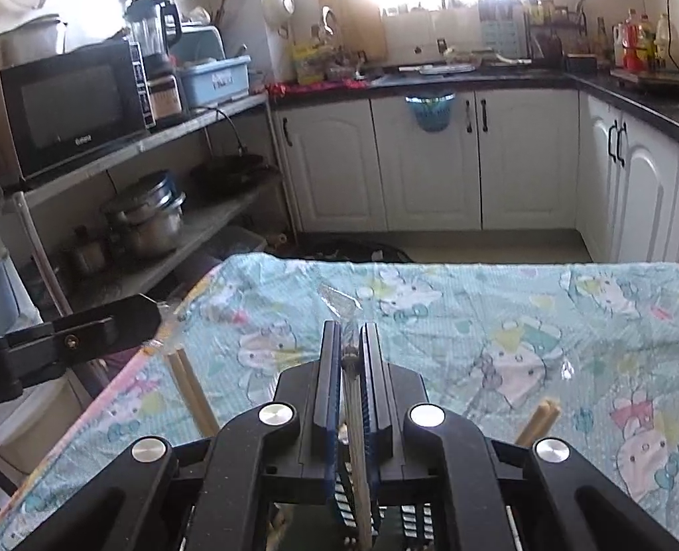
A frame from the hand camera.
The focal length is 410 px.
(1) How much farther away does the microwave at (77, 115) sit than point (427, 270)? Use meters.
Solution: 0.18 meters
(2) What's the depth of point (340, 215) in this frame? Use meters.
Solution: 1.80 meters
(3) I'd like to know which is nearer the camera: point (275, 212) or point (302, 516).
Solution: Point (302, 516)
